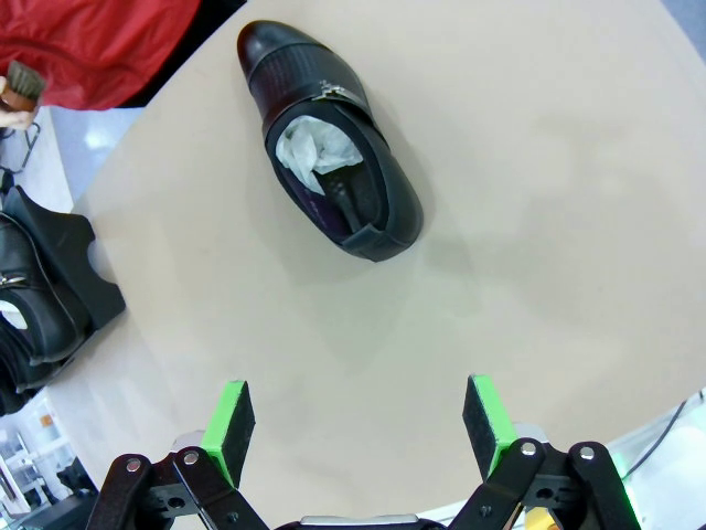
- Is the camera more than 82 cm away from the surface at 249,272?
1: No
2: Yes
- 1
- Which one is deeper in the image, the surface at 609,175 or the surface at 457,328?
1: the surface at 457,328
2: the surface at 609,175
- 1
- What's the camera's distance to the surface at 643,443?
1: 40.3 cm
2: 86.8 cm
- 1
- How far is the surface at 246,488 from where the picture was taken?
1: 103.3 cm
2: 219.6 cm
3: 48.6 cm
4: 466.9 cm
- 3
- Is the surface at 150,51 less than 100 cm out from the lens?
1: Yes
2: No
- 1
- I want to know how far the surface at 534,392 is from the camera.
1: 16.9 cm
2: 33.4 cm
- 2
